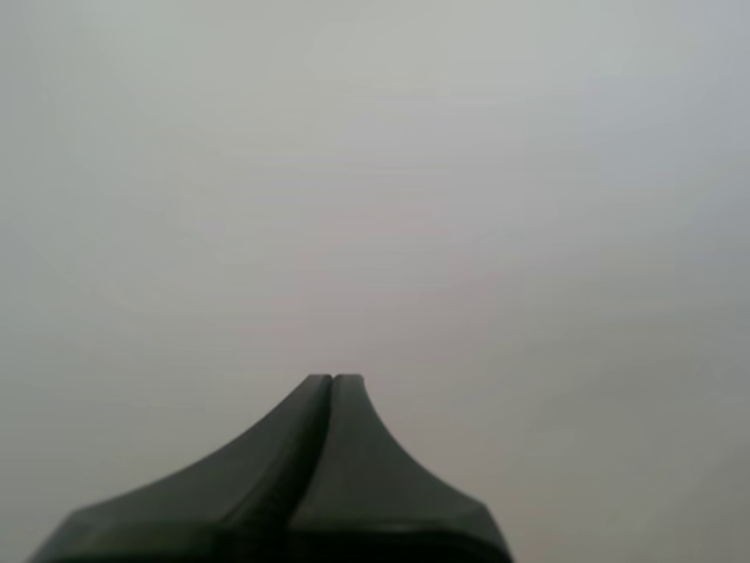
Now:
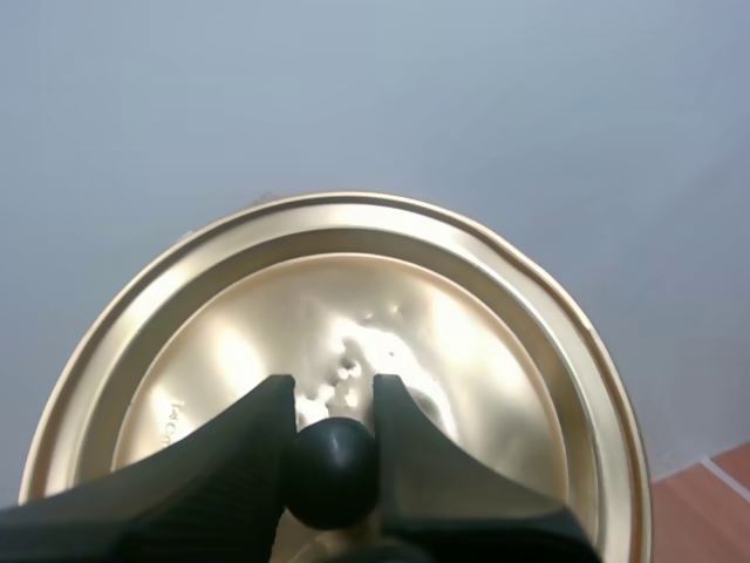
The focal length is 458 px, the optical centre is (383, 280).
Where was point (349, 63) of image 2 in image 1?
[483, 291]
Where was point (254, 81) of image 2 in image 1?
[418, 303]
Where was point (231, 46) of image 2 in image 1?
[406, 282]
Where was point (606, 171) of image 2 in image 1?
[700, 371]
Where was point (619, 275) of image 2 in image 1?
[730, 466]
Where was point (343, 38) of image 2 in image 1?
[480, 275]
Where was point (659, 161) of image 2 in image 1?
out of view
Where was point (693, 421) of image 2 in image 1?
out of view
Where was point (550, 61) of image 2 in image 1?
[637, 287]
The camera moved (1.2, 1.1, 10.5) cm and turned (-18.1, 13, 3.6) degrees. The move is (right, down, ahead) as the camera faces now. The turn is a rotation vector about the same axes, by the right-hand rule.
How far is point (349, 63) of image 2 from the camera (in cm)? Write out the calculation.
Same point in image 1: (483, 291)
Lens distortion: small
Without the rotation = (483, 291) rotated by (18.1, -13, -3.6) degrees = (375, 140)
Shift in y = 140 - 63 = 77 px
Pixels from centre = 140 - 280 = -140 px
Depth = (focal length * move down - pixels from centre * move ahead) / shift = (458 * 1.1 - (-140) * 10.5) / 77 = (503.8 - (-1470)) / 77 = 1973.8 / 77 = 25.6 cm
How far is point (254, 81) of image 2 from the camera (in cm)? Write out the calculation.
Same point in image 1: (418, 303)
Lens distortion: small
Without the rotation = (418, 303) rotated by (18.1, -13, -3.6) degrees = (309, 155)
Shift in y = 155 - 81 = 74 px
Pixels from centre = 155 - 280 = -125 px
Depth = (focal length * move down - pixels from centre * move ahead) / shift = (458 * 1.1 - (-125) * 10.5) / 74 = (503.8 - (-1312.5)) / 74 = 1816.3 / 74 = 24.5 cm
